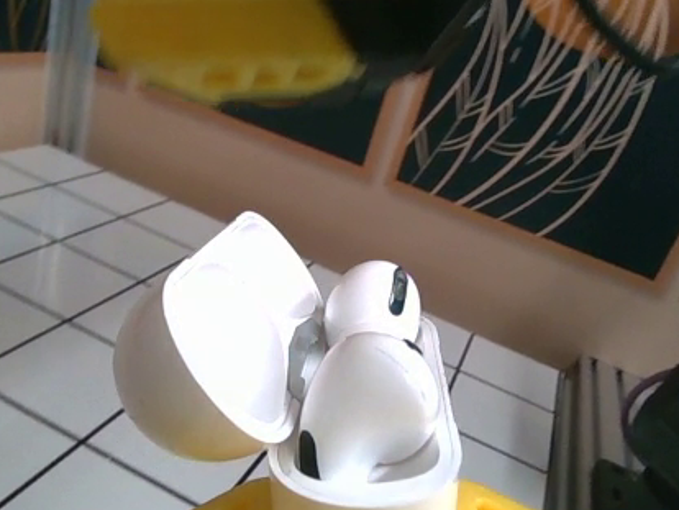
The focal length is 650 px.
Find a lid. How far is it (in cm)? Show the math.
Pixel: (202, 343)
Endpoints: (167, 278), (291, 430)
Size in the image = √((291 − 167)² + (430 − 278)²) = 196 px
Real size ≈ 2.1 cm
Depth = focal length × real size / size in the image = 650 × 2.1 / 196 = 7.0 cm
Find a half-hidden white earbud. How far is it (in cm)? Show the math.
Pixel: (374, 297)
Endpoints: (327, 304), (418, 299)
Size in the image = √((418 − 327)² + (304 − 299)²) = 91 px
Real size ≈ 1.1 cm
Depth = focal length × real size / size in the image = 650 × 1.1 / 91 = 7.9 cm
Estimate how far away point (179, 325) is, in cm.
6.4
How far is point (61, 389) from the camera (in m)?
0.452
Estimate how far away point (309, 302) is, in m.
0.095
